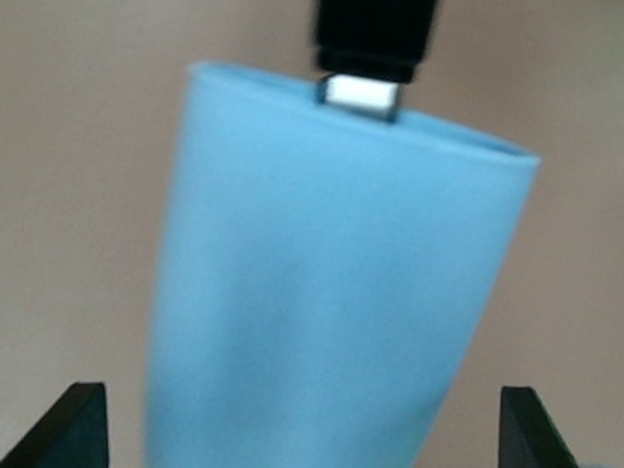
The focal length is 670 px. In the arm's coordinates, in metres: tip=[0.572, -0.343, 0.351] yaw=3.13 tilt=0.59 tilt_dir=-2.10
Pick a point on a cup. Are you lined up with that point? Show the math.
Cup: pixel (309, 294)
Spot straight below the gripper: (280, 403)
Error right in the picture: about 0.003 m
Error up in the picture: about 0.027 m
Picture right, in the arm's axes = (cos(yaw), sin(yaw)) = (cos(3.13), sin(3.13)) = (-1.000, 0.012)
Picture up, in the arm's axes = (-sin(yaw), cos(yaw)) = (-0.012, -1.000)
Move = error right * picture right + error up * picture up = 0.003 * (-1.000, 0.012) + 0.027 * (-0.012, -1.000) = (-0.003, -0.027) m
New position = tip + move = (0.572, -0.343) + (-0.003, -0.027) = (0.569, -0.370) m
Length of the move = sqrt((-0.003)^2 + (-0.027)^2) = 0.027 m
Lined up (within 0.02 m)? 0.027 >= 0.02, so no
